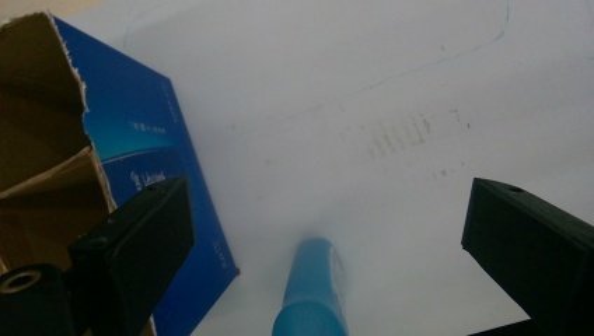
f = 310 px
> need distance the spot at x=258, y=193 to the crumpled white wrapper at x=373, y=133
not in this picture
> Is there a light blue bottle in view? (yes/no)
yes
